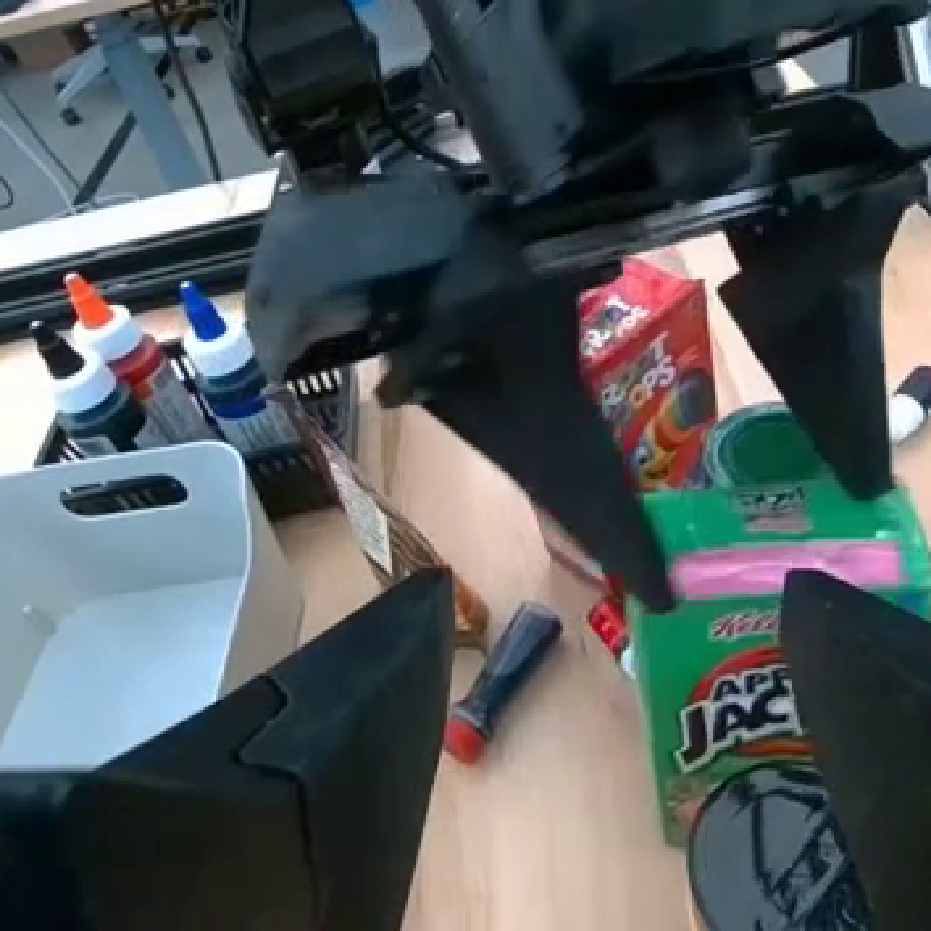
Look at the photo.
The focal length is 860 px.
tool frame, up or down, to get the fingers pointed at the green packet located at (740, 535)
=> down
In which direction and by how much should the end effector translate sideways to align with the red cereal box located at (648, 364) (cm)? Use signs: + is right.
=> 2.5
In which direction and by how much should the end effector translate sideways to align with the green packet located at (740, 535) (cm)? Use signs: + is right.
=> 3.8
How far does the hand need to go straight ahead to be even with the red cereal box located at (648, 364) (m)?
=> 0.198
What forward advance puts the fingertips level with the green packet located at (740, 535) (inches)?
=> 3.9
